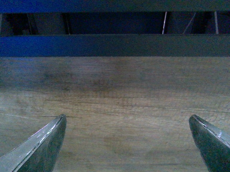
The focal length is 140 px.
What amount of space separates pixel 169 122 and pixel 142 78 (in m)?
0.094

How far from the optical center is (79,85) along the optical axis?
0.682ft

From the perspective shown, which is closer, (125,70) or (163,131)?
(125,70)

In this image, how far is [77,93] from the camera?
21.4cm

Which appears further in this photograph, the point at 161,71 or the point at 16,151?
the point at 161,71

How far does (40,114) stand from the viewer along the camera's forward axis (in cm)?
23.7

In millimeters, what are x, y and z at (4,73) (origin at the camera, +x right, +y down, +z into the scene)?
(-160, -20, 205)

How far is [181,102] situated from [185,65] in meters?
0.058

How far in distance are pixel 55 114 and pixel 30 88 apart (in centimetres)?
5.7

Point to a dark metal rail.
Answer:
(115, 46)

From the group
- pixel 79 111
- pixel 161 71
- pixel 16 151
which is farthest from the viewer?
pixel 79 111

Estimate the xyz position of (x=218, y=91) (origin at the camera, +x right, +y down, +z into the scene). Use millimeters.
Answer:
(147, 5, 202)

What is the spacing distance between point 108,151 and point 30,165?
8.89 inches

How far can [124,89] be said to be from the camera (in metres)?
0.206

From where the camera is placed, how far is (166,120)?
9.05 inches

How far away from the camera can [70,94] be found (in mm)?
216

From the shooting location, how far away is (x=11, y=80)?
0.210m

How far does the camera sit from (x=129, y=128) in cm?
24.2

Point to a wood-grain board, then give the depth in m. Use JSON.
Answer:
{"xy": [122, 100], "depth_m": 0.215}
